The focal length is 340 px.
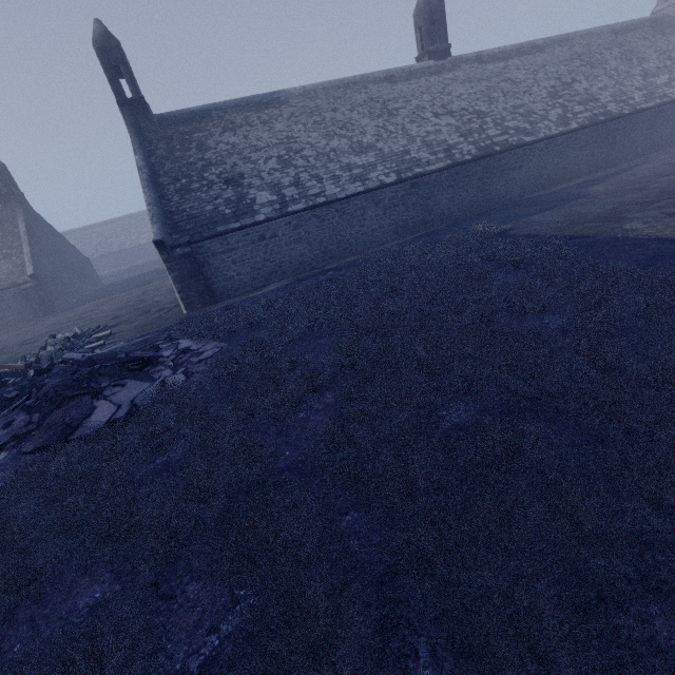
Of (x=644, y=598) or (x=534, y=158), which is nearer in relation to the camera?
(x=644, y=598)

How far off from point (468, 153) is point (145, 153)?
1657cm

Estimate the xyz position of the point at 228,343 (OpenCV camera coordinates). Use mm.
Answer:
(-3292, 175, 10180)

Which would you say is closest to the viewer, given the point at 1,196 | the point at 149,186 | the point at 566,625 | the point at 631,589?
the point at 566,625

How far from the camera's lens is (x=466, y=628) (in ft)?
8.02

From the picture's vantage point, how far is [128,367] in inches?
352

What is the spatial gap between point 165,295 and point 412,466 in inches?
834

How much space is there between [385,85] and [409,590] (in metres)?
25.3

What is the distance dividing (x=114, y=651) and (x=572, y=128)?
2732 centimetres

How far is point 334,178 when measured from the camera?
16656mm

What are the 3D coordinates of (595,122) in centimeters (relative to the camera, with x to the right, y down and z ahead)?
(1533, -1276, 2006)

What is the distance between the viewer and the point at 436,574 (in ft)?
9.79

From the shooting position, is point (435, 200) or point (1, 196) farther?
point (1, 196)

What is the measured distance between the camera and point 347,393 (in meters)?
5.61

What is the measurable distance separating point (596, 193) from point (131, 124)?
75.4 feet

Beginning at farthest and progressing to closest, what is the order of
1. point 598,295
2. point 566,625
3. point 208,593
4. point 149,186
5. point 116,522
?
point 149,186 > point 598,295 > point 116,522 > point 208,593 > point 566,625

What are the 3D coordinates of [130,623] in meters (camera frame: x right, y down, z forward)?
(-1.90, 2.63, 3.10)

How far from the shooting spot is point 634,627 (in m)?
2.45

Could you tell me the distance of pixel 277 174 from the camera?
651 inches

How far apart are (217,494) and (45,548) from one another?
87.6 inches

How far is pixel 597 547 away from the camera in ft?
8.73

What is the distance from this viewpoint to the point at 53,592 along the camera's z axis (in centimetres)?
395

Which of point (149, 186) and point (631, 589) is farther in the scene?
point (149, 186)
